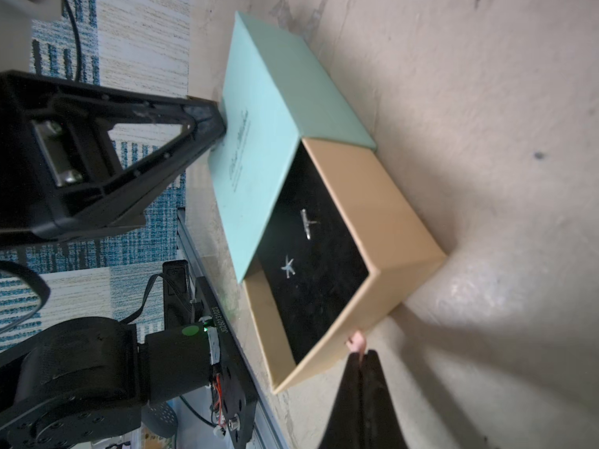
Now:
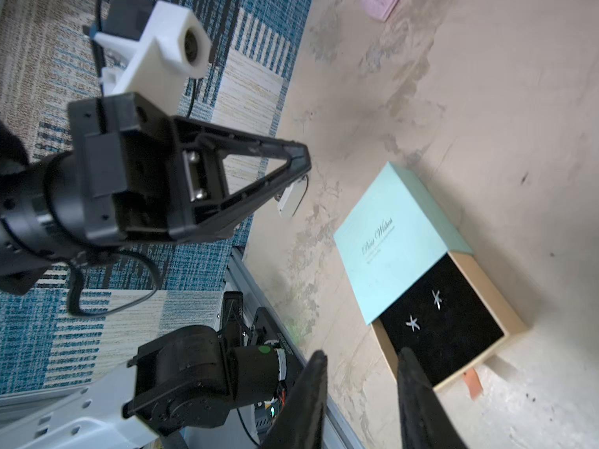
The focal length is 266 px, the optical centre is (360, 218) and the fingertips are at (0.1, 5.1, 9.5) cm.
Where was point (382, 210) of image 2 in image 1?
[240, 102]
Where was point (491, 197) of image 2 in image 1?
[421, 56]
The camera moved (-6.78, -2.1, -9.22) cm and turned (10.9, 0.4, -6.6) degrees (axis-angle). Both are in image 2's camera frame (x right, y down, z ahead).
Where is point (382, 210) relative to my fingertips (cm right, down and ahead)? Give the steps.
Same point in image 1: (240, 102)
Lens distortion: small
With the camera's turn undone = (240, 102) rotated by (-10.9, -0.4, 6.6) degrees = (256, 146)
Shift in x = 256 - 382 = -126 px
Pixels from centre = 256 - 360 = -104 px
Depth = (focal length * move right - pixels from centre * move ahead) / shift = (266 * (-6.78) - (-104) * (-9.22)) / (-126) = (-1803.48 - 958.88) / (-126) = -2762.36 / (-126) = 21.9 cm
Right of the camera = (x - centre x) * depth / focal length = (382 - 360) * 21.9 / 266 = 1.8 cm
Down from the camera = (y - centre y) * depth / focal length = (210 - 218) * 21.9 / 266 = -0.7 cm
From the fingertips = (right, down, depth) - fingertips = (1.8, -0.7, 21.9) - (0.1, 5.1, 9.5) = (1.7, -5.8, 12.4) cm
Between the fingers? no
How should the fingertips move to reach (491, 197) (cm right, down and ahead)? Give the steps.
Same point in image 1: (421, 56)
Lens distortion: small
With the camera's turn undone = (421, 56) rotated by (-10.9, -0.4, 6.6) degrees = (428, 126)
Shift in y = 126 - 197 = -71 px
Pixels from centre = 126 - 218 = -92 px
Depth = (focal length * move down - pixels from centre * move ahead) / shift = (266 * (-2.1) - (-92) * (-9.22)) / (-71) = (-558.6 - 848.24) / (-71) = -1406.84 / (-71) = 19.8 cm
Right of the camera = (x - centre x) * depth / focal length = (491 - 360) * 19.8 / 266 = 9.8 cm
Down from the camera = (y - centre y) * depth / focal length = (197 - 218) * 19.8 / 266 = -1.6 cm
From the fingertips = (right, down, depth) - fingertips = (9.8, -1.6, 19.8) - (0.1, 5.1, 9.5) = (9.7, -6.7, 10.3) cm
Between the fingers? no
